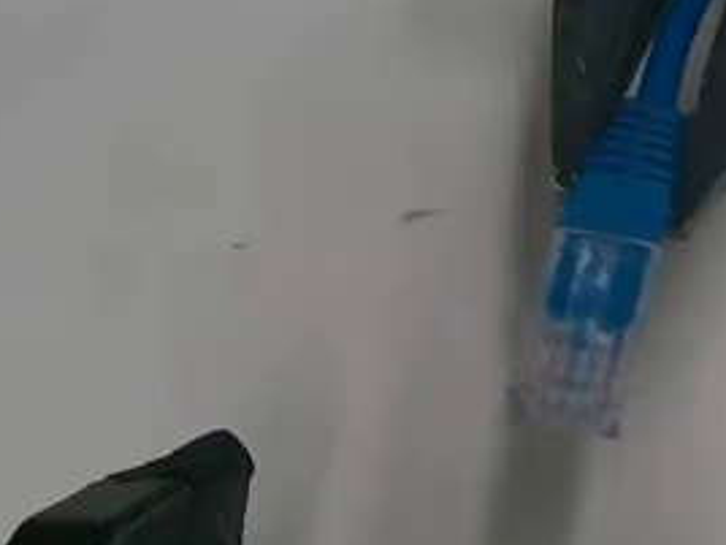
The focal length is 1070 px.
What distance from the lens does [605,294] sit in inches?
4.43

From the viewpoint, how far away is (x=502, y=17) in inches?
8.17

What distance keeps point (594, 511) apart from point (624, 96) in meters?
0.059

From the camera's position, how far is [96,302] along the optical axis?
0.185 metres

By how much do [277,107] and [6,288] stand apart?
0.057 m

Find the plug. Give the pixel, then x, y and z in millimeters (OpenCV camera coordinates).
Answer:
(589,302), at (24, 3, 113)

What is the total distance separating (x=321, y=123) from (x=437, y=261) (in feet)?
0.128

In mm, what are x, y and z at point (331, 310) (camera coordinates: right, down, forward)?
(-5, 6, 175)

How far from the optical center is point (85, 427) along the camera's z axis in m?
0.170

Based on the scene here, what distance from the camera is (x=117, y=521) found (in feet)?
0.261

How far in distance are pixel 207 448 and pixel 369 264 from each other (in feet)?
0.266

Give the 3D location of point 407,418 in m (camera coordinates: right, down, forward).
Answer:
(0.007, 0.022, 0.161)

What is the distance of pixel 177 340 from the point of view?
0.177 meters

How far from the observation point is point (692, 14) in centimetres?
12.8

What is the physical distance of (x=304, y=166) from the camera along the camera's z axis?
19.4 centimetres
